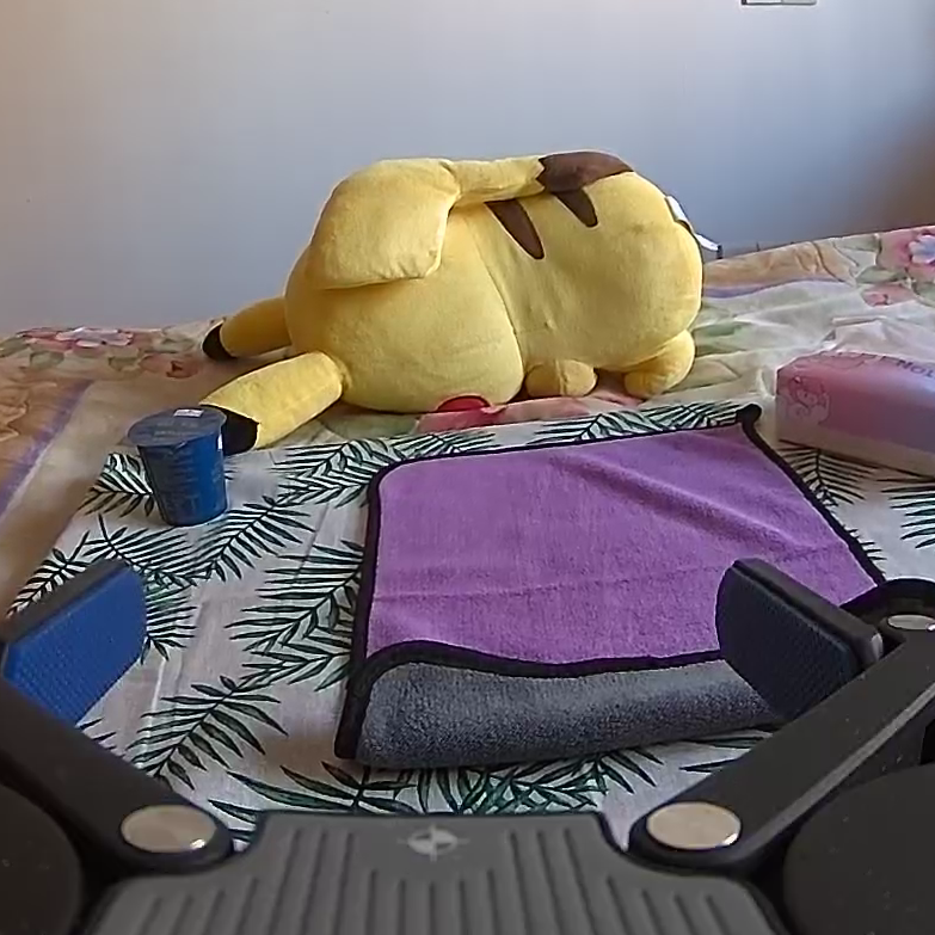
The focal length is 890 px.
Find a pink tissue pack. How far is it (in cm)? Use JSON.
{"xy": [890, 413], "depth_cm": 55.1}
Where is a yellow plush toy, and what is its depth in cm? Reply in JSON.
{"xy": [490, 294], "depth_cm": 78.0}
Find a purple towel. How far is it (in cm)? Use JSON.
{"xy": [597, 545], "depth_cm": 51.3}
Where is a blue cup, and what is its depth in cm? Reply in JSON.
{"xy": [185, 463], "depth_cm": 57.2}
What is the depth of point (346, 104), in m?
1.73
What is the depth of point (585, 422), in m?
0.69
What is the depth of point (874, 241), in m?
1.07
